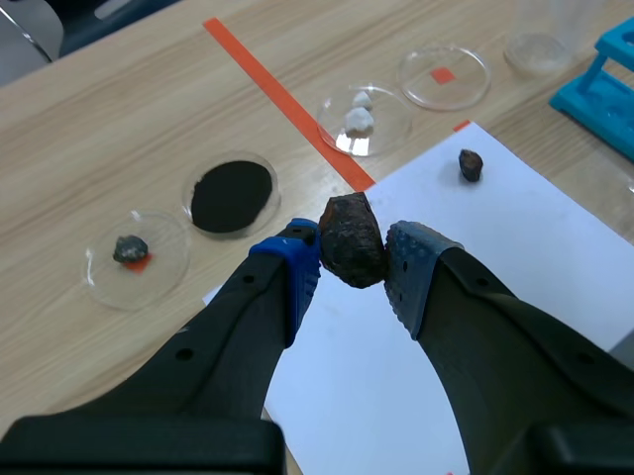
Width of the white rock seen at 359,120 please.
It's about 1.1 inches across.
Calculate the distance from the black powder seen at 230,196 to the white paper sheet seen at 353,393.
My estimate is 7.9 inches.
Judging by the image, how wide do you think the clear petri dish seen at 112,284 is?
The clear petri dish seen at 112,284: about 3.7 inches.
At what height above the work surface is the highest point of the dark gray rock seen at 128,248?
Its top is 0.8 inches up.
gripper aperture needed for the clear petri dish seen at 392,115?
Around 3.6 inches, I'd say.
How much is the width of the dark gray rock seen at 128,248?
Around 1.0 inches across.
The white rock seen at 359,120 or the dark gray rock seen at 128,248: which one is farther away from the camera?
The white rock is more distant.
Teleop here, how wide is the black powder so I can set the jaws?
It's about 2.8 inches across.
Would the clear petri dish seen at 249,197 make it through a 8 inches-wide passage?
Yes.
